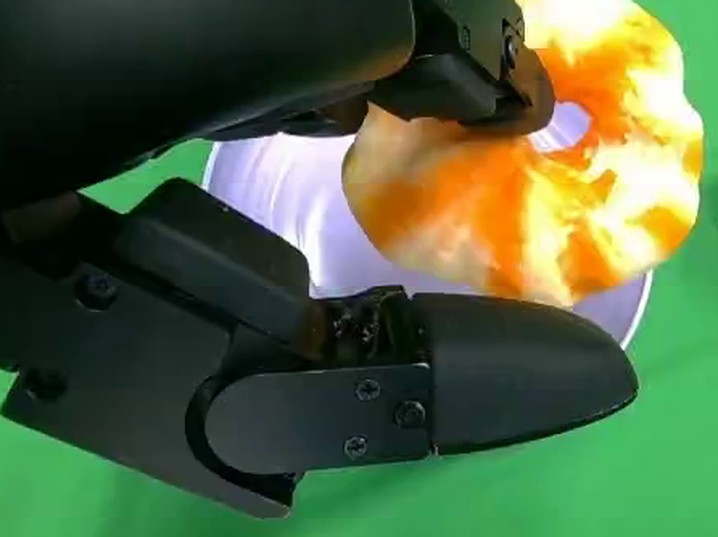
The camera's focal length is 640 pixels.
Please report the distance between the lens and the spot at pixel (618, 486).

26.3 centimeters

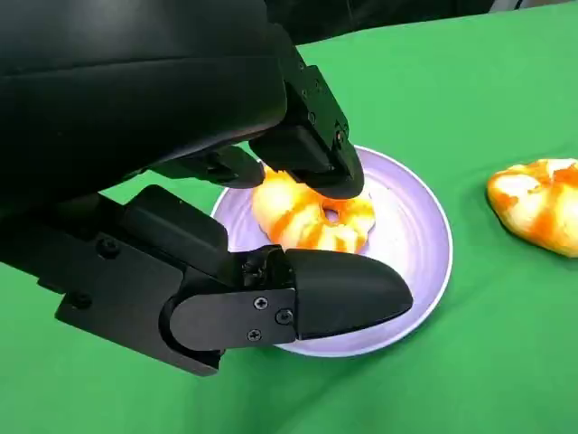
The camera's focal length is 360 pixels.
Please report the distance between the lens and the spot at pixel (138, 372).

26.4 centimeters

